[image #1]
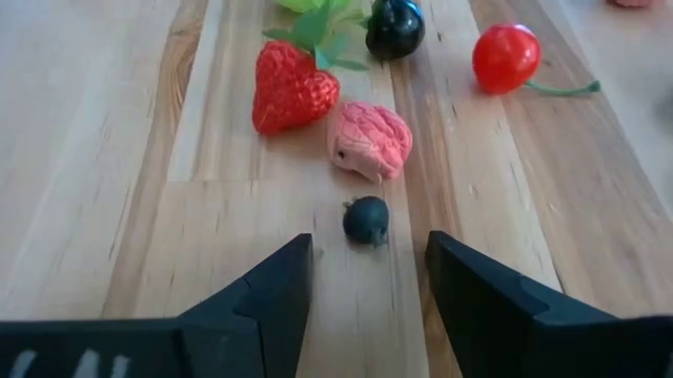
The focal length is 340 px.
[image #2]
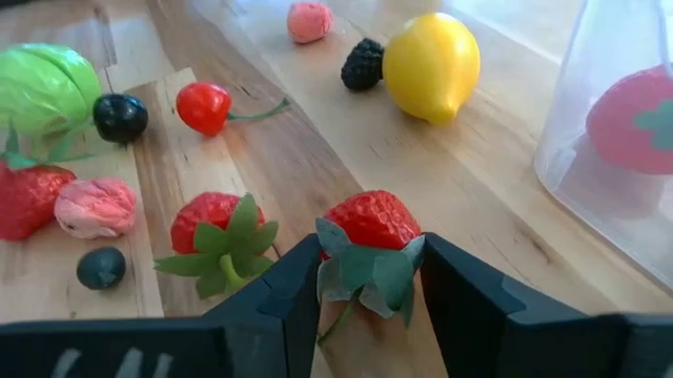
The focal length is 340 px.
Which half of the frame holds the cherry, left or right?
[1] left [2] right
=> 1
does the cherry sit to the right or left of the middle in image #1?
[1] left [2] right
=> 2
